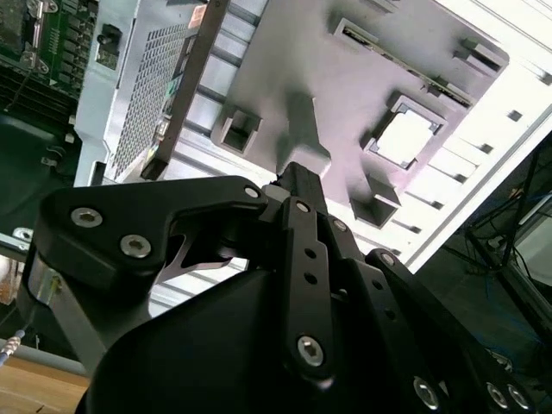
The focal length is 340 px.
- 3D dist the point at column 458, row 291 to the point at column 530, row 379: 91.2 cm.
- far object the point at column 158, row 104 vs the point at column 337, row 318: The point at column 158, row 104.
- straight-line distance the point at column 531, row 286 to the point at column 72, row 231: 130.4 cm.
